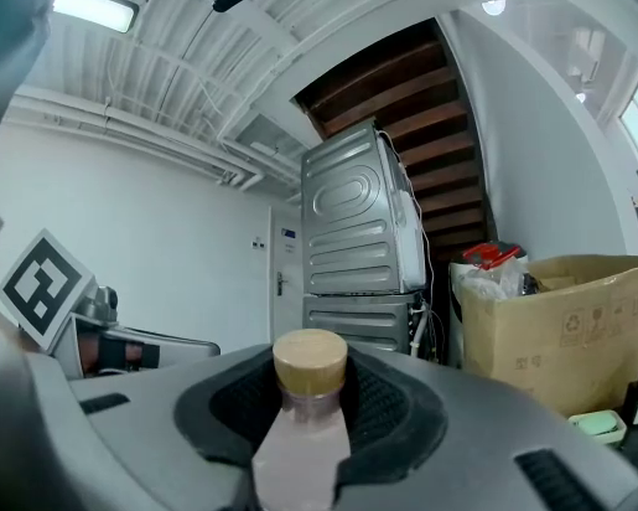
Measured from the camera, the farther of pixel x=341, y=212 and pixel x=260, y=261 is pixel x=260, y=261.
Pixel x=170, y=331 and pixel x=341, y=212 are 1.99 m apart.
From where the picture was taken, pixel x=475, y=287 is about 0.45 m away.
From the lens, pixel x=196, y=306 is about 1.76 m away.
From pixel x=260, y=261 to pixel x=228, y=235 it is 0.56 m.
